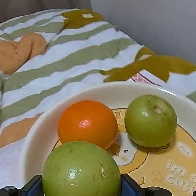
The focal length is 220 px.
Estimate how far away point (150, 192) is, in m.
0.106
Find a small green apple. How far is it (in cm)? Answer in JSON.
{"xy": [150, 120], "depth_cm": 19.0}
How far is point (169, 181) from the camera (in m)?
0.194
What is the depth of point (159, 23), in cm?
76.2
